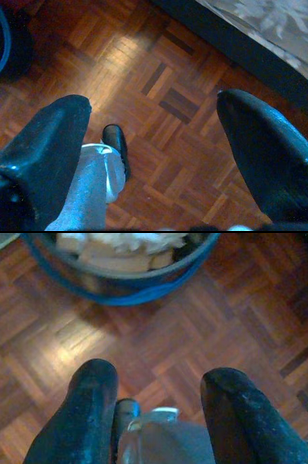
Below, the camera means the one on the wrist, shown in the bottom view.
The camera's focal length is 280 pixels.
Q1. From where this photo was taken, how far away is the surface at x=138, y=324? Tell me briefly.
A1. Depth: 0.61 m.

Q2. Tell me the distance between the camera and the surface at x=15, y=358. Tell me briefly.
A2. 0.58 m from the camera.

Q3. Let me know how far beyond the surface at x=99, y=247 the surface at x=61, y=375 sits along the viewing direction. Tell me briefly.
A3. Roughly 0.13 m farther from the camera.

